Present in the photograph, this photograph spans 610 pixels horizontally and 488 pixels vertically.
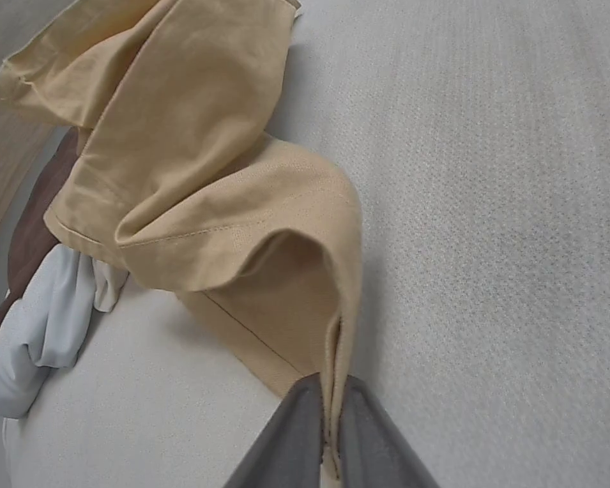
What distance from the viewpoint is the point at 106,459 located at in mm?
154

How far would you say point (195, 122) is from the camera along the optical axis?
13.9 cm

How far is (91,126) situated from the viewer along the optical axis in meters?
0.168

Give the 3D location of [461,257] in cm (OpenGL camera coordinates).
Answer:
(4.2, -0.4, -8.4)

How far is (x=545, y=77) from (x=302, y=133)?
10.9 centimetres

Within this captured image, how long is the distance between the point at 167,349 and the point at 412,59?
7.03 inches

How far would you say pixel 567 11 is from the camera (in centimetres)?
8.3

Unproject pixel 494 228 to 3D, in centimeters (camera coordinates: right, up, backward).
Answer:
(5.1, 0.3, -8.1)

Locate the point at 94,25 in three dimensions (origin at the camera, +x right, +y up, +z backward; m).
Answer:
(-0.142, 0.138, -0.168)

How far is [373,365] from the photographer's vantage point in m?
0.089

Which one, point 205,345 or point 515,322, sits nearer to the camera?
point 515,322

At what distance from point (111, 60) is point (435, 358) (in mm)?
206

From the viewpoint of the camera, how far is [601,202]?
63mm

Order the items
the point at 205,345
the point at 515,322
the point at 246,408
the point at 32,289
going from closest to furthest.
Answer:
the point at 515,322
the point at 246,408
the point at 205,345
the point at 32,289

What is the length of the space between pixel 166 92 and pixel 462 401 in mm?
158

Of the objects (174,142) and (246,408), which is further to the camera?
(174,142)

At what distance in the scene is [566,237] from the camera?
67 mm

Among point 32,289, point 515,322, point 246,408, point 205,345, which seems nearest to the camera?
point 515,322

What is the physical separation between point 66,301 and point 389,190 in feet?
0.878

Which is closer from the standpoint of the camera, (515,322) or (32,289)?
(515,322)

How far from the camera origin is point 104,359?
0.200m

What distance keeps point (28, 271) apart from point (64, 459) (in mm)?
190

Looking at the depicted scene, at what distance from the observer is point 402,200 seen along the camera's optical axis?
0.104 meters
